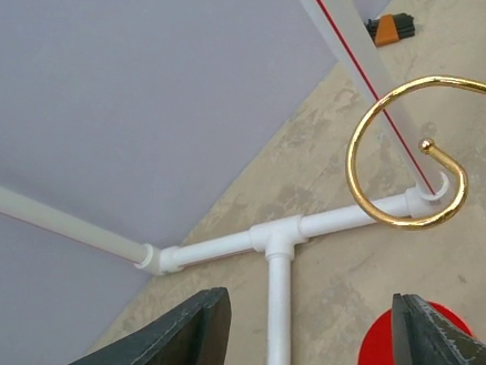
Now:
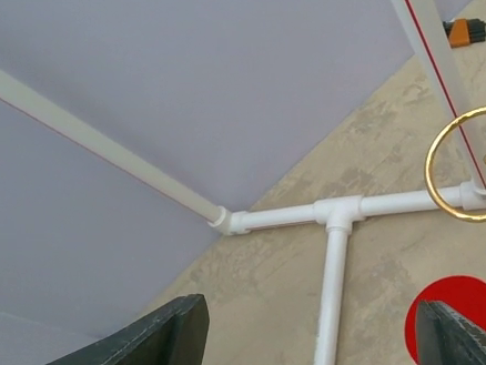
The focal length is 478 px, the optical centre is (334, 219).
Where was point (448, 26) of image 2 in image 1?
[374, 23]
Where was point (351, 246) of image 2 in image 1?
[295, 273]
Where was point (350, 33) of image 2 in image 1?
[268, 39]
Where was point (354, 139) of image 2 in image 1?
[288, 153]
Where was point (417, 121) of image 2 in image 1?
[353, 127]
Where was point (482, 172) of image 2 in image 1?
[425, 174]
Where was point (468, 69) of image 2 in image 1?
[400, 66]
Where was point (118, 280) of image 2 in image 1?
[35, 342]
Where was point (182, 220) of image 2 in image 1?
[103, 265]
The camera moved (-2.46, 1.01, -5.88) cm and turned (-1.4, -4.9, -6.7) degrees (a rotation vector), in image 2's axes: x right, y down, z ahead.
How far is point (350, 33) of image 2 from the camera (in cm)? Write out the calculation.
Match in image 1: (268, 39)
Lens distortion: small
With the camera's turn undone = (268, 39) rotated by (1.4, 4.9, 6.7) degrees = (331, 23)
Shift in x = 331 - 350 = -19 px
Pixels from centre = 331 - 334 = -3 px
Depth = (focal length * move right - pixels from centre * move ahead) / shift = (478 * (-2.46) - (-3) * (-5.88)) / (-19) = (-1175.88 - 17.64) / (-19) = -1193.52 / (-19) = 62.8 cm
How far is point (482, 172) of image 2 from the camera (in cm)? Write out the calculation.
Match in image 1: (425, 174)
Lens distortion: small
With the camera's turn undone = (425, 174) rotated by (1.4, 4.9, 6.7) degrees = (474, 175)
Shift in x = 474 - 482 = -8 px, too small to triangulate
Estimated depth ≈ 48.5 cm
